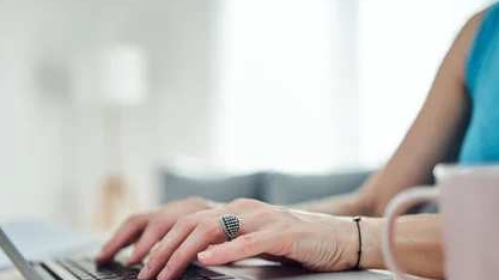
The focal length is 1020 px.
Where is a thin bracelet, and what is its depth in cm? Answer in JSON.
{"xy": [359, 231], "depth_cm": 79.3}
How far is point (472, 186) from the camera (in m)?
0.601
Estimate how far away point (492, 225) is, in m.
0.600
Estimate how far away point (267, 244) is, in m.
0.760
